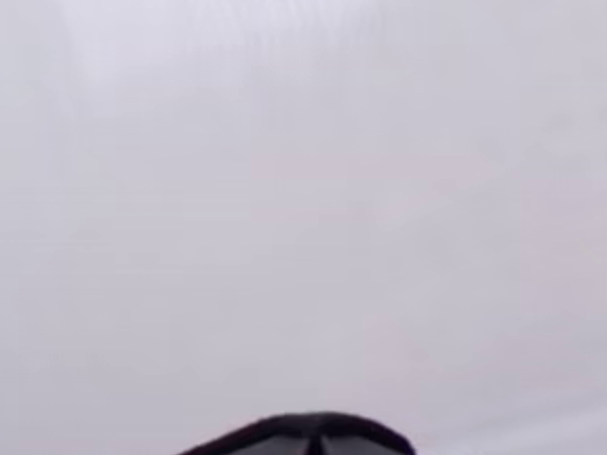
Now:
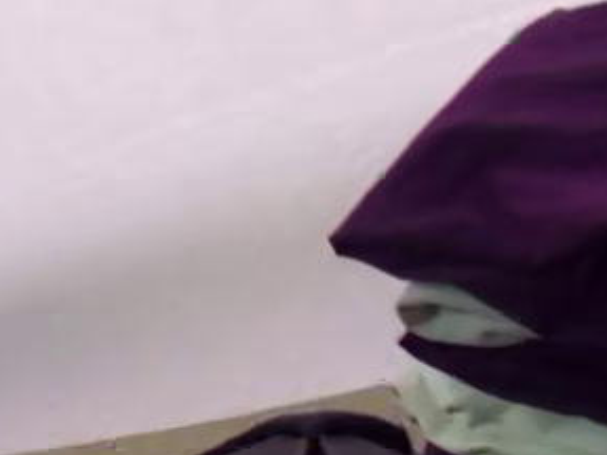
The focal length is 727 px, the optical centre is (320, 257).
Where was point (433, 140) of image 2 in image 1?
out of view
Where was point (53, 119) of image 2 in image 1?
out of view
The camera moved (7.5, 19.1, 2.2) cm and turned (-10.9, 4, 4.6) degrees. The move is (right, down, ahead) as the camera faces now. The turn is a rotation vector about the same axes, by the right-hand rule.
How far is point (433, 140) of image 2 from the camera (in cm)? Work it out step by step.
Match in image 1: out of view, so can't triangulate
Estimated depth ≈ 29.5 cm
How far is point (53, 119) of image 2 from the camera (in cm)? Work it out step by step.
Match in image 1: out of view, so can't triangulate
Estimated depth ≈ 48.8 cm
